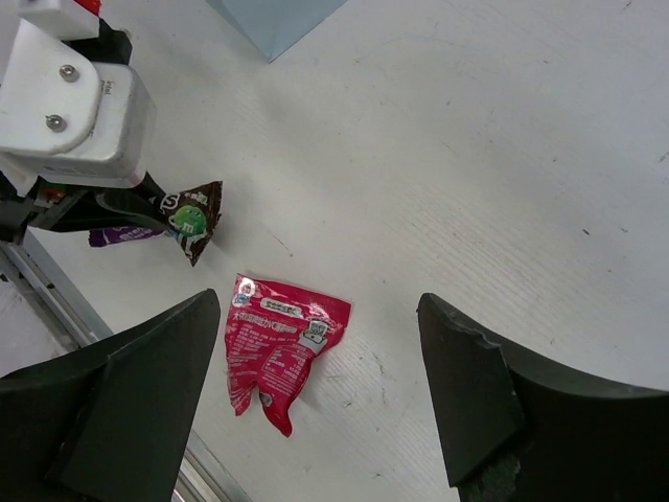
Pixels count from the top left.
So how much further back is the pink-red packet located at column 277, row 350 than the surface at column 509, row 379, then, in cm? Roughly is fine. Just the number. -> 21
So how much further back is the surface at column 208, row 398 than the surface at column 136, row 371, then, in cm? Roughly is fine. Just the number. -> 23
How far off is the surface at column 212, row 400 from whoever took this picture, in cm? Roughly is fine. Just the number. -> 32
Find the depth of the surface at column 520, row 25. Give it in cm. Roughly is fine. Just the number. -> 28
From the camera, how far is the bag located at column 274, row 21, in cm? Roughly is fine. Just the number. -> 30
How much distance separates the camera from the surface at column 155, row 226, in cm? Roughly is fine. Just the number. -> 29
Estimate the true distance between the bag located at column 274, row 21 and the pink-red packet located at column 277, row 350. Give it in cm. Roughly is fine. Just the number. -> 24
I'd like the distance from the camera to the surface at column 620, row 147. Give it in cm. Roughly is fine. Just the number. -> 26
